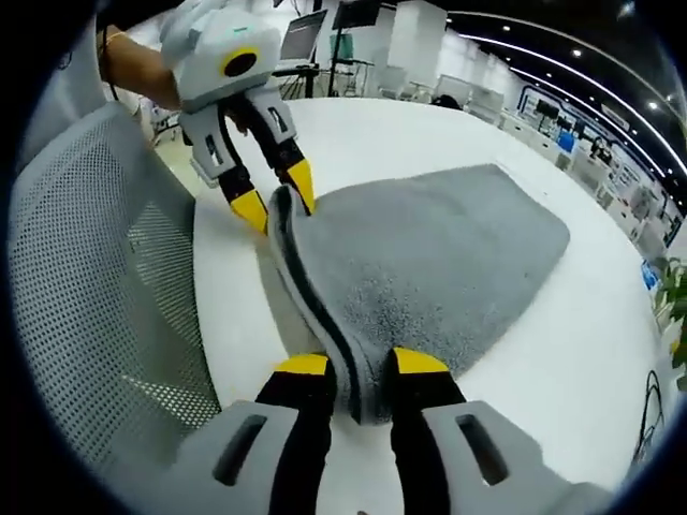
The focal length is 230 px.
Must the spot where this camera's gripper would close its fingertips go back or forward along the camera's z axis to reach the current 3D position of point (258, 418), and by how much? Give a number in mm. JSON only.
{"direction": "back", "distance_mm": 77}

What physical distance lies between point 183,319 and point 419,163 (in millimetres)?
348

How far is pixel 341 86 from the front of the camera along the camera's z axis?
1915 millimetres

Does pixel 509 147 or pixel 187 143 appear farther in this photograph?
pixel 509 147

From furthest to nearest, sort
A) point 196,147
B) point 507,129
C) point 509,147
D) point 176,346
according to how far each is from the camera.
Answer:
point 507,129 > point 509,147 > point 196,147 > point 176,346

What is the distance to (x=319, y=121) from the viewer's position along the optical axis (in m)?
0.427

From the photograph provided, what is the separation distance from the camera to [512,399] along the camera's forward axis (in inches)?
4.13

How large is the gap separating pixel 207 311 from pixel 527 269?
0.906 ft

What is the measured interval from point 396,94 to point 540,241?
3.454m

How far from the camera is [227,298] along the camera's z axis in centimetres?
14.1

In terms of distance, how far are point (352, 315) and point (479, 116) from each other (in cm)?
309.8

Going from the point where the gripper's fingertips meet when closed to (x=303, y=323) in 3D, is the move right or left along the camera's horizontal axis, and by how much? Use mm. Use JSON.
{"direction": "left", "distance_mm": 45}

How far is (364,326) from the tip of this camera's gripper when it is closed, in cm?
1.2

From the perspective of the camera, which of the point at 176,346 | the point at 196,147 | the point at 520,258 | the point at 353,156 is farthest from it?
the point at 353,156

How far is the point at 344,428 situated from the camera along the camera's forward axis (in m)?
0.096

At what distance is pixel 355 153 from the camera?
12.50 inches

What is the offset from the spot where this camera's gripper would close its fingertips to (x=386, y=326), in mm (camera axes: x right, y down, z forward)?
(8, -9, 4)

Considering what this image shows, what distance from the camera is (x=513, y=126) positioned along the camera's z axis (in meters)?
1.914

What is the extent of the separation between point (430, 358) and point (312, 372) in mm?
54

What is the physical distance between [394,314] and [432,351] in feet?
0.110

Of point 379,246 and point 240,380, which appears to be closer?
point 240,380

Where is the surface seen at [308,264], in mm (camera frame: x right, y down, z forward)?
(-32, 9, 153)

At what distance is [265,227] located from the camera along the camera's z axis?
17.2 cm

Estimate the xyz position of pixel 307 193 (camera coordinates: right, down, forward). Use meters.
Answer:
(-0.041, -0.049, 0.190)

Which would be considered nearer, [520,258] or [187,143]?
[187,143]

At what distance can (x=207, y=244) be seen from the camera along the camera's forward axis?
0.563 ft

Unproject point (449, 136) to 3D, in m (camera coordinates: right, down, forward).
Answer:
(0.233, -0.284, 0.482)
